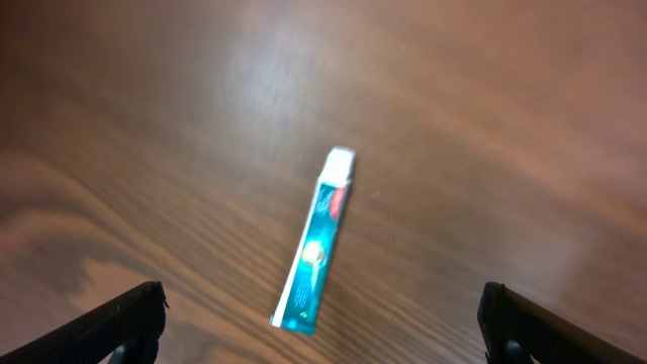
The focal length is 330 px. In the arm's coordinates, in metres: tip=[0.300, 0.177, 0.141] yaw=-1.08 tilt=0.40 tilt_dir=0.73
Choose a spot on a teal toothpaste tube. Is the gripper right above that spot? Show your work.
Teal toothpaste tube: at (297, 307)
Spot straight below the gripper: (343, 214)
Error right in the image ~ -0.034 m
Error up in the image ~ -0.072 m
Image right, in the arm's axes = (cos(yaw), sin(yaw)) = (cos(-1.08), sin(-1.08)) = (0.471, -0.882)
Image up, in the arm's axes = (-sin(yaw), cos(yaw)) = (0.882, 0.471)
Move = error right * image right + error up * image up = -0.034 * (0.471, -0.882) + (-0.072) * (0.882, 0.471) = (-0.080, -0.004) m
Target = tip + move = (0.300, 0.177) + (-0.080, -0.004) = (0.220, 0.173) m
Distance to move = sqrt((-0.080)**2 + (-0.004)**2) = 0.080 m
Lined up (within 0.02 m)? 0.080 >= 0.02, so no
